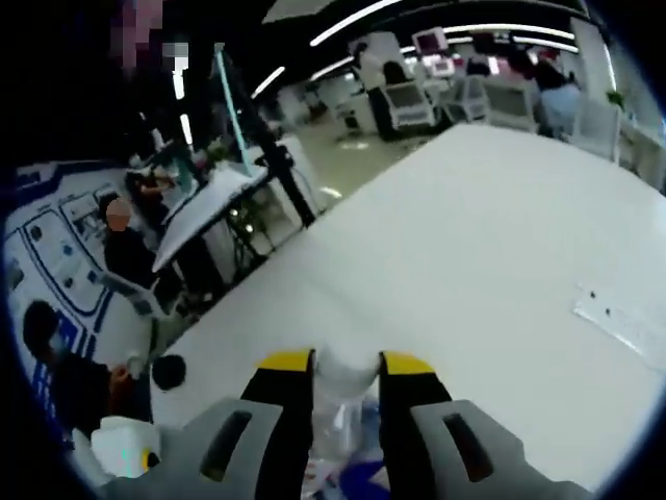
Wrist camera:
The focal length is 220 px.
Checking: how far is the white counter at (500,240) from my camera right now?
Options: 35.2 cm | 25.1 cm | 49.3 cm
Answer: 25.1 cm
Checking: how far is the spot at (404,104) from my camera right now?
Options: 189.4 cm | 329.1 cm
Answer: 189.4 cm
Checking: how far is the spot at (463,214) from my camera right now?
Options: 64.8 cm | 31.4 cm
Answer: 31.4 cm
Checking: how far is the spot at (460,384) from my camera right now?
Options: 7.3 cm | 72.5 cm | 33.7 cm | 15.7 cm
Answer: 15.7 cm
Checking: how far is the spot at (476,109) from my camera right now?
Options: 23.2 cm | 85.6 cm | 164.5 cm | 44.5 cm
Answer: 164.5 cm
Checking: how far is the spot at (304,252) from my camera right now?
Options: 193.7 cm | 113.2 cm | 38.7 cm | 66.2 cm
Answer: 38.7 cm
